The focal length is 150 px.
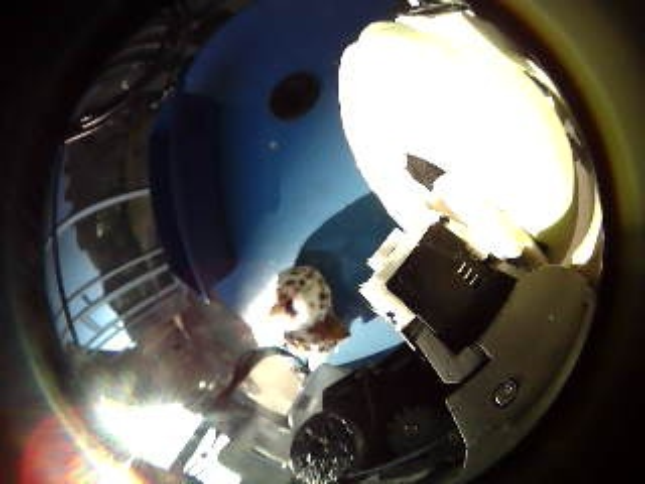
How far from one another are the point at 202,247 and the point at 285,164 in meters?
0.19

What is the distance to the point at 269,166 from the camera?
199mm

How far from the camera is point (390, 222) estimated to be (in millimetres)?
166

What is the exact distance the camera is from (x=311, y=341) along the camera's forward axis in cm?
18.3

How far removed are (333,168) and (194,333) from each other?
583.5cm

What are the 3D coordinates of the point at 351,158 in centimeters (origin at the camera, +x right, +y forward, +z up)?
(3.3, 15.8, 8.9)

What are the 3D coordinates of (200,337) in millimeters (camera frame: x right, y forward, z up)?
(-3754, 3369, -3085)

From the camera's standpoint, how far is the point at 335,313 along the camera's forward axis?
0.801ft

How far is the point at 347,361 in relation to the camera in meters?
0.29

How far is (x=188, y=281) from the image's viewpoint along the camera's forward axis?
0.862 ft

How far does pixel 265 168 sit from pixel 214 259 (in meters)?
0.19

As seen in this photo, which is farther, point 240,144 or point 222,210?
point 222,210

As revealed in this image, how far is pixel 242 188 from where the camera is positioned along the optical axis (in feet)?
0.76

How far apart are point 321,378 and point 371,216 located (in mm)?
438

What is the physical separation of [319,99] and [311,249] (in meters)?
0.20

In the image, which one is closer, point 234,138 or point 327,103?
point 327,103

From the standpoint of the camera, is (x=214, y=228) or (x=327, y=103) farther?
(x=214, y=228)

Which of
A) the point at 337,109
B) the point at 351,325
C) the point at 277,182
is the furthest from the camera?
the point at 351,325

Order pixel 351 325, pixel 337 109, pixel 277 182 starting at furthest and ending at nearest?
pixel 351 325, pixel 277 182, pixel 337 109

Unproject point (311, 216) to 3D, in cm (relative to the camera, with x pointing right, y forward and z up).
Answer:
(-1.4, 20.1, 2.8)

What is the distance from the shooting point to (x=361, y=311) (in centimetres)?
22.3

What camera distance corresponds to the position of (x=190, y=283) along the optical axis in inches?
10.14

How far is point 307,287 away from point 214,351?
18.946 feet
